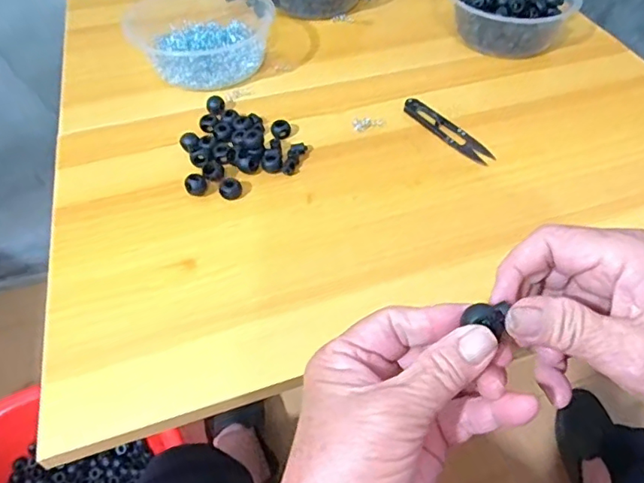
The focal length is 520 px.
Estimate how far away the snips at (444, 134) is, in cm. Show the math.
Edge pixels: (406, 99), (492, 160)
Real span ≈ 9.7 cm
Span in pixels = sqrt((492 - 406)^2 + (160 - 99)^2) = 105 px
Depth = focal length * real span / span in pixels = 520 * 9.7 / 105 = 48.0 cm
